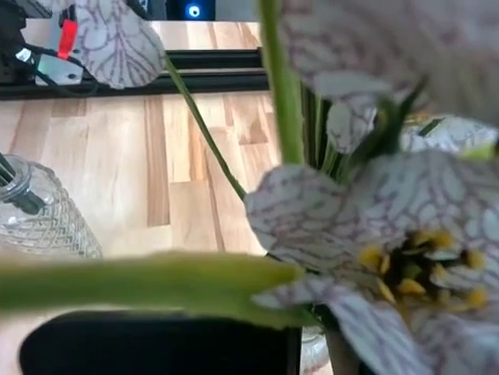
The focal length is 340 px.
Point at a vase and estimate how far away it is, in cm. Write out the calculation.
Location: (25, 214)
Edges: (20, 251), (48, 167)
Size in the image = √((48 - 20)² + (251 - 167)²) = 89 px
Real size ≈ 6.1 cm
Distance = focal length × real size / size in the image = 340 × 6.1 / 89 = 23.3 cm
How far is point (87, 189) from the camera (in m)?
0.357
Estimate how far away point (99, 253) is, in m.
0.310
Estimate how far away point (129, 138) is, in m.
0.407
